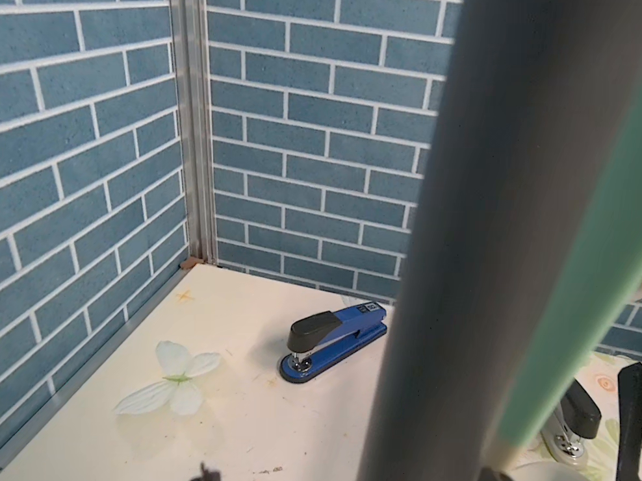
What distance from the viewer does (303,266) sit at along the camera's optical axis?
711 millimetres

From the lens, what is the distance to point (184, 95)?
58.9cm

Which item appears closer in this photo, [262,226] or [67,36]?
[67,36]

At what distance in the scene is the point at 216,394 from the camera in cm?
47.8

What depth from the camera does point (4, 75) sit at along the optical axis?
360 mm

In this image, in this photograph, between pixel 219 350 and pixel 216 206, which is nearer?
pixel 219 350

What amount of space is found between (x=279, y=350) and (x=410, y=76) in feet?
1.174

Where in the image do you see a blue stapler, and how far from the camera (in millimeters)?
[331,341], 528 millimeters

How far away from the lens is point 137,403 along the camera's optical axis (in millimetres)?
465

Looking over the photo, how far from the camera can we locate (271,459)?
41.9 centimetres

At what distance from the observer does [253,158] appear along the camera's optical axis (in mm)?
641

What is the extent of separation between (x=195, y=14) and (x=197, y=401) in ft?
1.400

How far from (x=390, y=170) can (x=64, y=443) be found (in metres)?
0.464

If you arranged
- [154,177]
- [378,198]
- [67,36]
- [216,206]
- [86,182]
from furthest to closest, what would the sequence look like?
[216,206] > [378,198] > [154,177] > [86,182] > [67,36]

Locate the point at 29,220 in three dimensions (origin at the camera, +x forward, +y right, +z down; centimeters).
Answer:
(41.1, -26.1, -1.8)

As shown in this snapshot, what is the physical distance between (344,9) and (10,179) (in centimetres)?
38.5

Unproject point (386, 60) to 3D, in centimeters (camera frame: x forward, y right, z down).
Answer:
(53.9, 8.4, -21.0)

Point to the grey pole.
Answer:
(479, 154)

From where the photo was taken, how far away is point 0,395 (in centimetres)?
42.2
